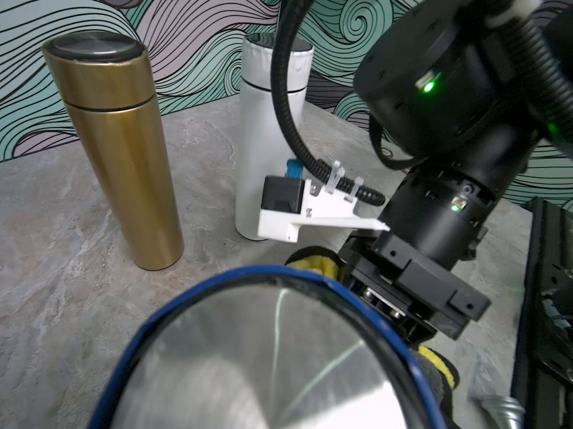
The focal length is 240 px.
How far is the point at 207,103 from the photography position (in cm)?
61.6

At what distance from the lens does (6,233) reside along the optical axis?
27.9cm

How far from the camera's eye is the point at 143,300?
0.263 meters

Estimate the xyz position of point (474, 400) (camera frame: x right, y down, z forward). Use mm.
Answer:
(196, 183, 269)

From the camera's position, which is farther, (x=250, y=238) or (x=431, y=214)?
(x=250, y=238)

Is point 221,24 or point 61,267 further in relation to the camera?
point 221,24

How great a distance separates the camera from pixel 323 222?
17.8 cm

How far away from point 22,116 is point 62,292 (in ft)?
1.140

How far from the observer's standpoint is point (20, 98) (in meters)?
0.370

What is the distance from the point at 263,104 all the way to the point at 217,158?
27.1 centimetres

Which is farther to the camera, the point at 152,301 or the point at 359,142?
the point at 359,142

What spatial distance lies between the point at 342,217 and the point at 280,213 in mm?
45

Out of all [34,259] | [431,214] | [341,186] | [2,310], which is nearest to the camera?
[431,214]

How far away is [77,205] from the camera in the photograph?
330 millimetres

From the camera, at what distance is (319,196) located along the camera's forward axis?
0.193m

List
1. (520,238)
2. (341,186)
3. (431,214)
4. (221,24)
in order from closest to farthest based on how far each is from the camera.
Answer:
(431,214)
(341,186)
(520,238)
(221,24)

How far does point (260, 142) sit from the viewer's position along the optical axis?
0.809 ft

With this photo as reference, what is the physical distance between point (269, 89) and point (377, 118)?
10.2 cm

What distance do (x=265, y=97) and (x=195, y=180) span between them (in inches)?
9.71

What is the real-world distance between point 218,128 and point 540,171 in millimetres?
682

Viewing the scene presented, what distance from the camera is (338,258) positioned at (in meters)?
0.207

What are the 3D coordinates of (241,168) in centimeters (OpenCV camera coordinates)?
(-5.3, -5.1, 27.9)

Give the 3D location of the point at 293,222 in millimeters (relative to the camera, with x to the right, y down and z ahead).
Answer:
(4, 6, 184)
